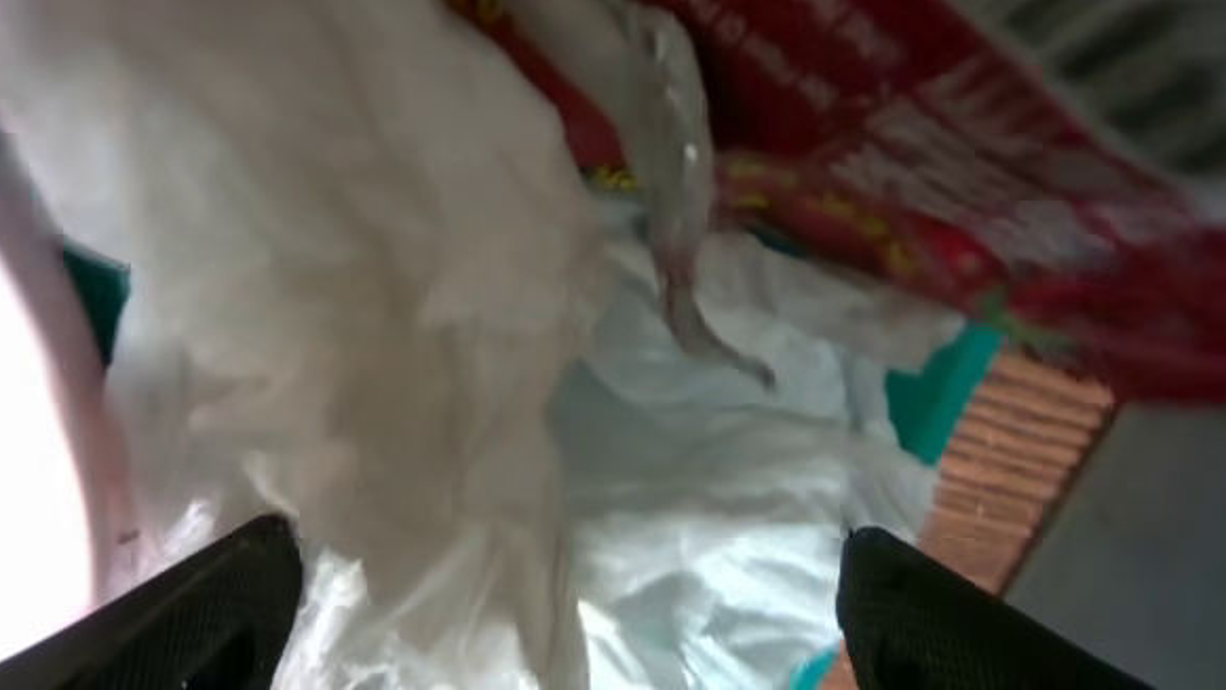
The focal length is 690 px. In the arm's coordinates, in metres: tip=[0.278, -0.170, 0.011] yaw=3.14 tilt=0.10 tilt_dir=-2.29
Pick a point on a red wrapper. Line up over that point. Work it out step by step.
Red wrapper: at (908, 123)
Going straight down, the gripper lands at: (565, 551)
Gap right in the picture ≈ 0.020 m
Gap up in the picture ≈ 0.062 m
Picture right, in the arm's axes = (cos(yaw), sin(yaw)) = (cos(3.14), sin(3.14)) = (-1.000, 0.002)
Picture up, in the arm's axes = (-sin(yaw), cos(yaw)) = (-0.002, -1.000)
Move = gap right × picture right + gap up × picture up = 0.020 × (-1.000, 0.002) + 0.062 × (-0.002, -1.000) = (-0.020, -0.062) m
Target = tip + move = (0.278, -0.170) + (-0.020, -0.062) = (0.258, -0.232) m
Length of the move = √((-0.020)² + (-0.062)²) = 0.065 m
Lined up already (within 0.02 m)? 0.065 ≥ 0.02, so no
